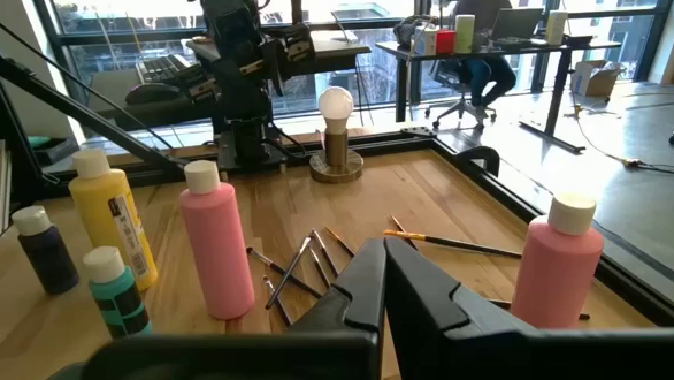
**Question:** Which is farther away in this picture, the surface at (388, 233) or the surface at (292, 106)?
**Answer:** I think the surface at (292, 106).

**Question:** Which of these two is further from the camera: the surface at (459, 318), the surface at (469, 205)?
**Answer:** The surface at (469, 205) is the more distant one.

**Question:** Ranking the surface at (234, 160) and the surface at (163, 70) by distance from the camera, which comes out farther?
**Answer:** The surface at (163, 70) is deeper.

**Question:** distance from camera to the surface at (633, 127)? [cm]
**Answer:** It's roughly 314.3 cm from the lens.

**Question:** What is the distance between the surface at (234, 160) and the surface at (163, 70), measured point to point? [cm]
**Answer:** Approximately 62.6 cm.

